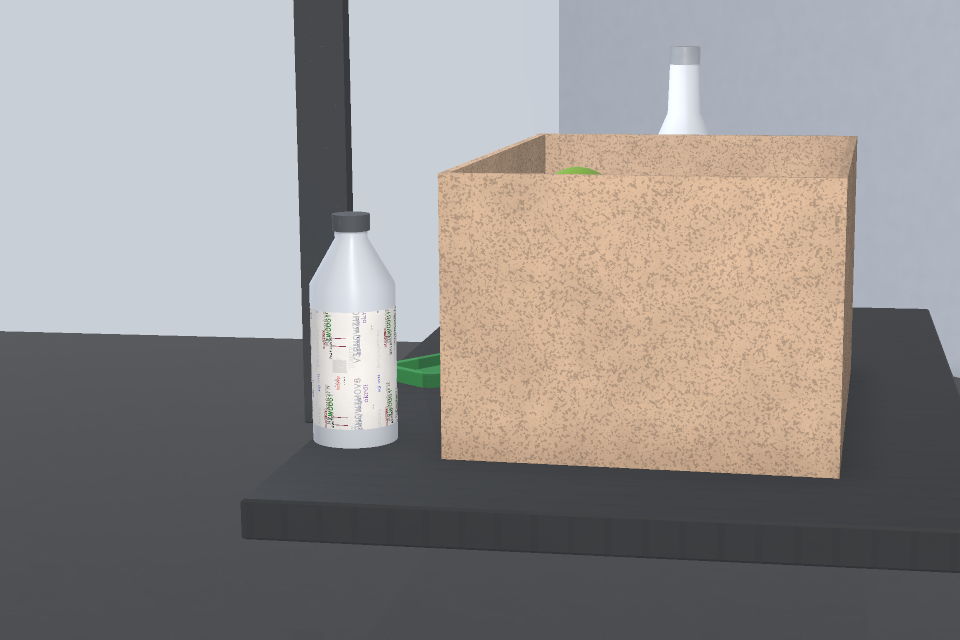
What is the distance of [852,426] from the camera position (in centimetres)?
145.2

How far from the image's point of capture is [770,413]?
1298 millimetres

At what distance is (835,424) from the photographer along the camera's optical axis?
1289mm

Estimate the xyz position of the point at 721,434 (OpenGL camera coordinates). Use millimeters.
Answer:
(179, -85, -1309)

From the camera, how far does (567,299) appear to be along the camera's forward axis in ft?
4.322

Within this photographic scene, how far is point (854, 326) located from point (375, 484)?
30.52 inches

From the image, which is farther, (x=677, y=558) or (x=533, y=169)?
(x=533, y=169)

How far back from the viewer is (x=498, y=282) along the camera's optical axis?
1.327 meters

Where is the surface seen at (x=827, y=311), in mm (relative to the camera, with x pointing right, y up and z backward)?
(250, 6, -1276)

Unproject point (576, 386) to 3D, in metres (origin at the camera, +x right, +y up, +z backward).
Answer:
(0.072, -0.050, -1.328)

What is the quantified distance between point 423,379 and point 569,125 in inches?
219.74

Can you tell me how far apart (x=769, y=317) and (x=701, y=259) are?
65mm

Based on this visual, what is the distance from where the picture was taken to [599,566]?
12.393 ft

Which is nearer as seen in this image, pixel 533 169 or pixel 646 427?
pixel 646 427

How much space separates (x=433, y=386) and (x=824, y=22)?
15.061 ft

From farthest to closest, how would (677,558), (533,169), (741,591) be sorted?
(741,591) → (533,169) → (677,558)

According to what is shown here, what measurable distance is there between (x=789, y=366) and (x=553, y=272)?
0.186m

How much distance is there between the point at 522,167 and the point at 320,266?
0.903 feet

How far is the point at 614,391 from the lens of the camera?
1.322 metres

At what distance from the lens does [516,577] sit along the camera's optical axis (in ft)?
12.174

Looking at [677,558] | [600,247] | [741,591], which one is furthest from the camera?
[741,591]

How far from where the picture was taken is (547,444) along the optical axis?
1.341 meters
